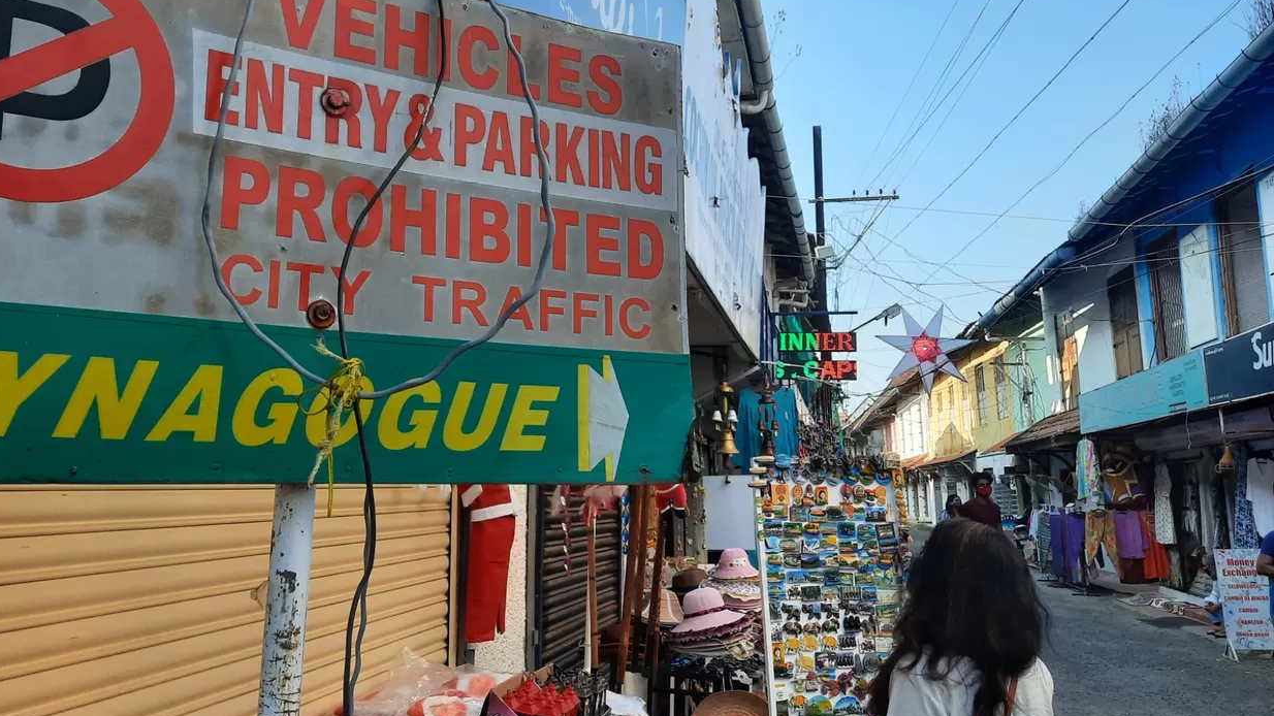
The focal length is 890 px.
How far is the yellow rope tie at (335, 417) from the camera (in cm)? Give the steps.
Edge pixels: (344, 357), (328, 515)
True size ≈ 27.7 cm
Size in pixels = √((344 − 328)² + (515 − 357)²) = 159 px
Distance from the camera = focal length × true size / size in pixels = 890 × 27.7 / 159 = 155.1 cm
